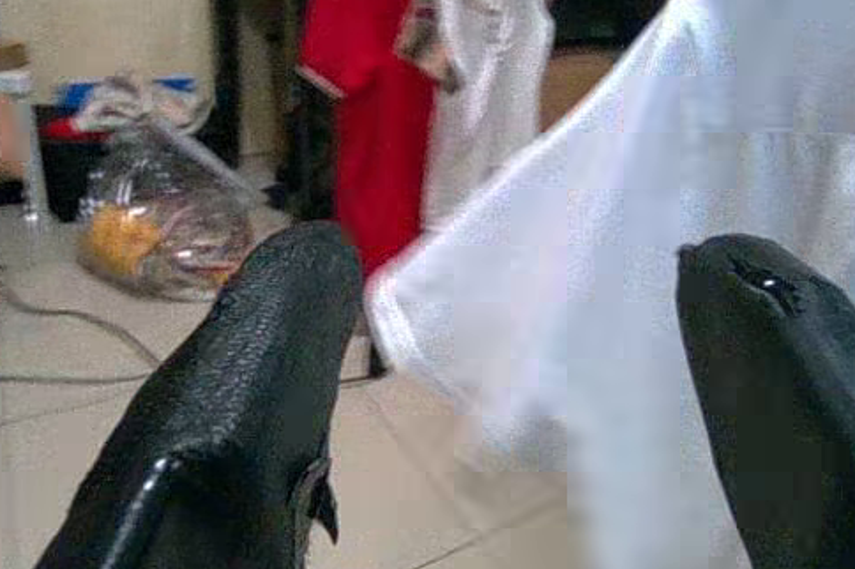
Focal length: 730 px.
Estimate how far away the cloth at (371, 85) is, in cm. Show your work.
Actual span ~ 20.6 cm
Opposite edges: (307, 79), (434, 91)
Span in the image = sqrt((434 - 307)**2 + (91 - 79)**2) = 128 px
Depth = focal length * actual span / span in the image = 730 * 20.6 / 128 = 117.5 cm
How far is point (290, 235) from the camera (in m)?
0.093
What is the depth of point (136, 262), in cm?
143.7
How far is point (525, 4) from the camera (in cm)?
125.1
